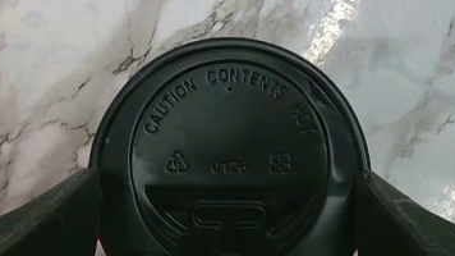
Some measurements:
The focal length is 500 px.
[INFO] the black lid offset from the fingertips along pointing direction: 0.6 centimeters
